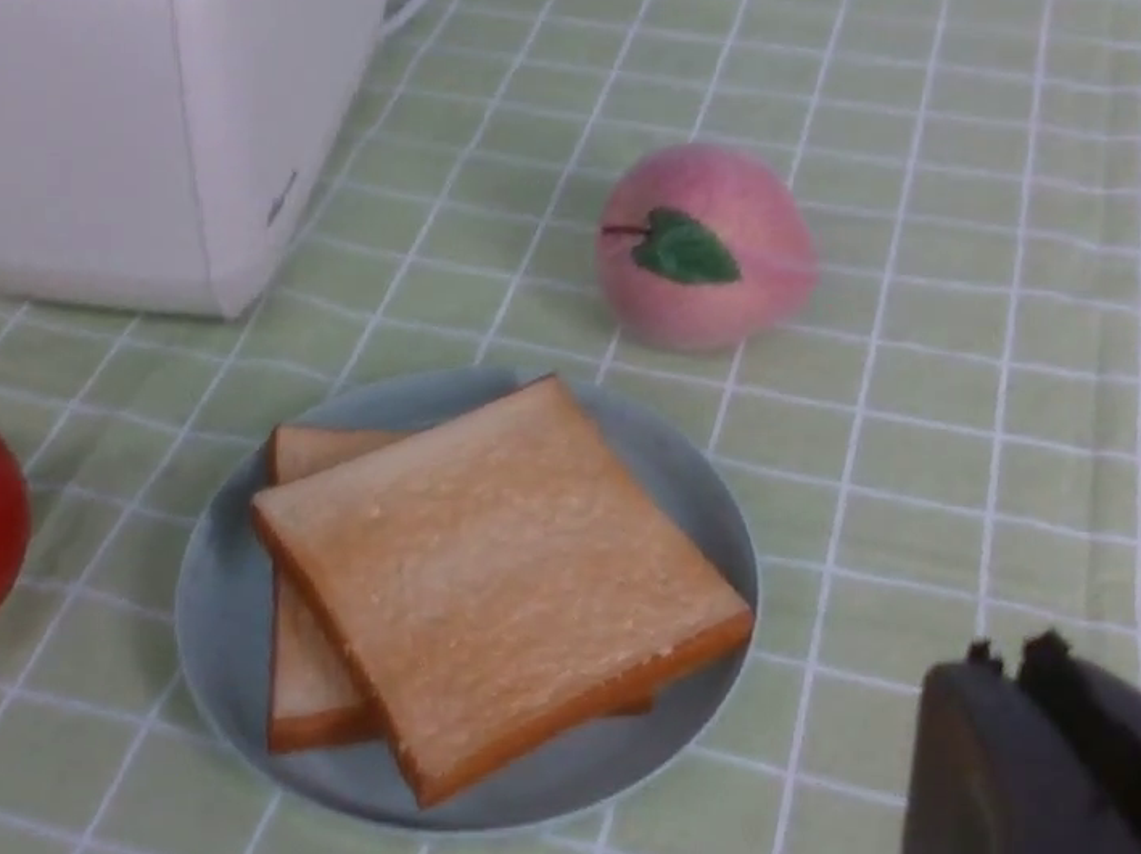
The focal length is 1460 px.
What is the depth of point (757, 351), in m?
0.565
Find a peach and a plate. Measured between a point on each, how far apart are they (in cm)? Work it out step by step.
Peach: at (704, 251), depth: about 51.4 cm
Plate: at (610, 755), depth: about 43.8 cm
Gap across the image: about 16.5 cm
Depth gap = 51.4 - 43.8 = 7.6 cm
Distance = sqrt(gap across the image^2 + depth gap^2) = sqrt(16.5^2 + 7.6^2) = 18.2 cm
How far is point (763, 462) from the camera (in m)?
0.524
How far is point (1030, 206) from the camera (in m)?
0.615
